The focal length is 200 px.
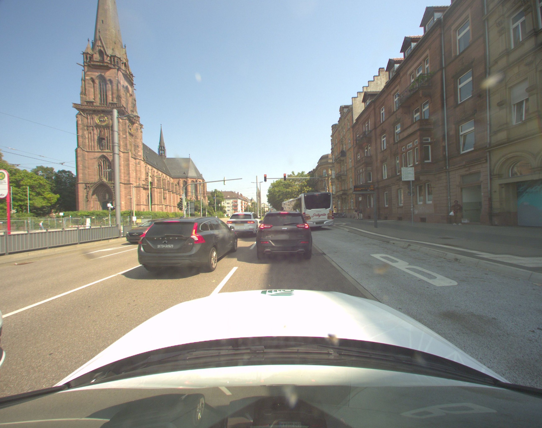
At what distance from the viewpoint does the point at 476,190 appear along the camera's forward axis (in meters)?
14.9

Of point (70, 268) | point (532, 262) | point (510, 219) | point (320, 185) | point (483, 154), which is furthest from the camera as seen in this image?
point (320, 185)

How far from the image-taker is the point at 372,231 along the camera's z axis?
1300cm

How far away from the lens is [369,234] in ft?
38.8

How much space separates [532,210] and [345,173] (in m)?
29.9

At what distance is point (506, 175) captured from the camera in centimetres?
1211

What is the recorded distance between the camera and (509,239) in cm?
790

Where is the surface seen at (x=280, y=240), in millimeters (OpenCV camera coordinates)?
(176, 852, 6282)

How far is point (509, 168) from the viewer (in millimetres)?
12018

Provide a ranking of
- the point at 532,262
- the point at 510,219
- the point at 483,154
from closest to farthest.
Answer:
the point at 532,262, the point at 510,219, the point at 483,154

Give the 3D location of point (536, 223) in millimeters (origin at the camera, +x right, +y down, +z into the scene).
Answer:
(14447, 600, 11183)

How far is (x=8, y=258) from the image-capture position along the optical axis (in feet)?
26.5

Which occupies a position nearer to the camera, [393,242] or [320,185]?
[393,242]

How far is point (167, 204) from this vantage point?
74586 millimetres

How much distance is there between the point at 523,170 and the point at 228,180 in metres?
23.3

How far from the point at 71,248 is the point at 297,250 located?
11.9 meters

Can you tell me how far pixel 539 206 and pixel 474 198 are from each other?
401 cm

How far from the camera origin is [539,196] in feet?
36.1

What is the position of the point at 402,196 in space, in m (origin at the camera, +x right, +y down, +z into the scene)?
(14.37, -1.78, 22.83)

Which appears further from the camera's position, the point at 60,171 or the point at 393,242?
the point at 60,171

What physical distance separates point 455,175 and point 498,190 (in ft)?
10.5

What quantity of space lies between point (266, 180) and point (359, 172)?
14985 mm

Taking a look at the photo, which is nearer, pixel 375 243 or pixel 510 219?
pixel 375 243
